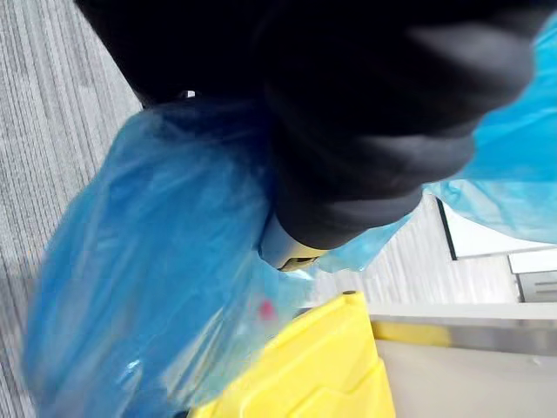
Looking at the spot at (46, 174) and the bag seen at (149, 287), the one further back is the spot at (46, 174).
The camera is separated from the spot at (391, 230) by 5.1 inches.
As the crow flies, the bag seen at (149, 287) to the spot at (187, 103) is 2.6 inches.
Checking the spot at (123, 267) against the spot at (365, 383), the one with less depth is the spot at (123, 267).
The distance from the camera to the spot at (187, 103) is 3.3 inches.
